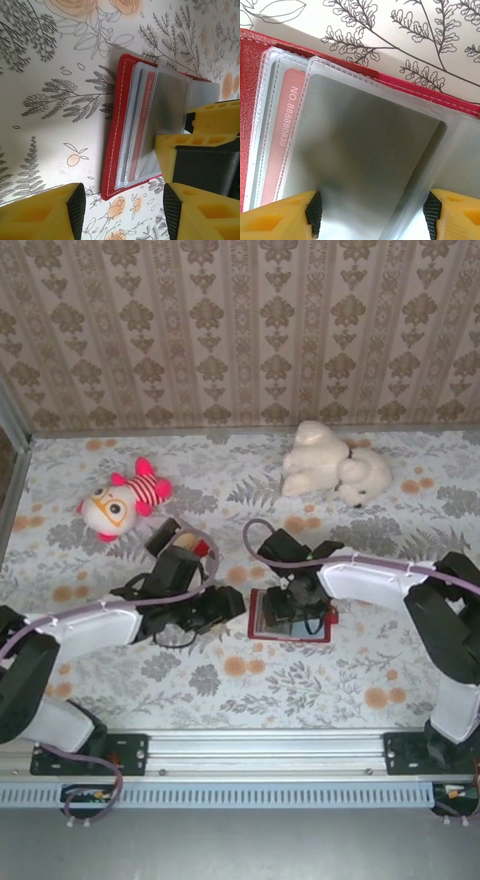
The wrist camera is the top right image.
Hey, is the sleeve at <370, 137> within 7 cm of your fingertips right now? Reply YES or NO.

YES

